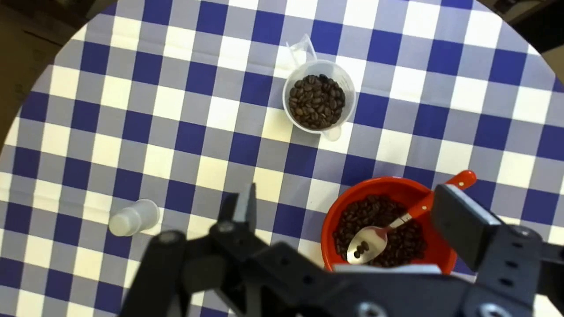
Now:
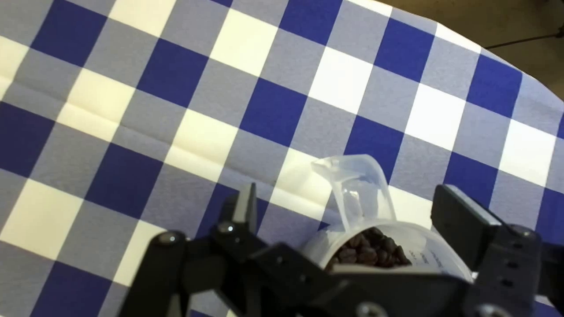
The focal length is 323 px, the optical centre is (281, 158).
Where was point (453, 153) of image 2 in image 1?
[374, 31]
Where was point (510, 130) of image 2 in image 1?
[410, 9]
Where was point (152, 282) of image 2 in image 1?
on the gripper
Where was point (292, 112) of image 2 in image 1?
[278, 28]
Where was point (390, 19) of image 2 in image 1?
out of view
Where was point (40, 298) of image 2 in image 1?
[179, 140]
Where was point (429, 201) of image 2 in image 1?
[362, 62]
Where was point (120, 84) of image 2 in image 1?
[188, 32]
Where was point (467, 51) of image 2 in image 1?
out of view
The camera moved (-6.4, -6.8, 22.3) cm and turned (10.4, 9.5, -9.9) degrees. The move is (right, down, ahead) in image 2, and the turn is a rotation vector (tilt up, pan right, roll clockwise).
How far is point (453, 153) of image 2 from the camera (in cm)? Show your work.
Same point in image 1: (374, 31)
Lens distortion: small
Without the rotation = (374, 31) rotated by (-10.4, -9.5, 9.9) degrees = (329, 110)
Disparity in x = 329 - 453 = -124 px
Pixels from centre = 329 - 281 = 48 px
Depth = (focal length * move right - pixels from centre * move ahead) / disparity = (323 * (-6.4) - 48 * 22.3) / (-124) = (-2067.2 - 1070.4) / (-124) = -3137.6 / (-124) = 25.3 cm
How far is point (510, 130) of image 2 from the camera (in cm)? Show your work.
Same point in image 1: (410, 9)
Lens distortion: small
Without the rotation = (410, 9) rotated by (-10.4, -9.5, 9.9) degrees = (362, 98)
Disparity in x = 362 - 510 = -148 px
Pixels from centre = 362 - 281 = 81 px
Depth = (focal length * move right - pixels from centre * move ahead) / disparity = (323 * (-6.4) - 81 * 22.3) / (-148) = (-2067.2 - 1806.3) / (-148) = -3873.5 / (-148) = 26.2 cm
